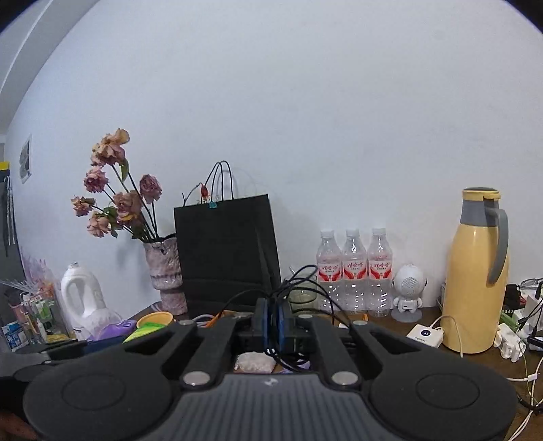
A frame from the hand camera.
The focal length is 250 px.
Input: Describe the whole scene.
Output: A dark gripper reaches in from the bottom of the view toward a cluttered table against a plain pale wall. On the table are a vase of flowers, an upright black panel, three clear plastic bottles with red and white labels, and a yellowish jug with a grey handle. Cables and other small items lie around them.
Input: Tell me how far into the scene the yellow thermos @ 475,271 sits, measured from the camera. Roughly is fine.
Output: 34 centimeters
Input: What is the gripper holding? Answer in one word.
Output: Nothing
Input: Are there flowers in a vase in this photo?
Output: Yes, on the left.
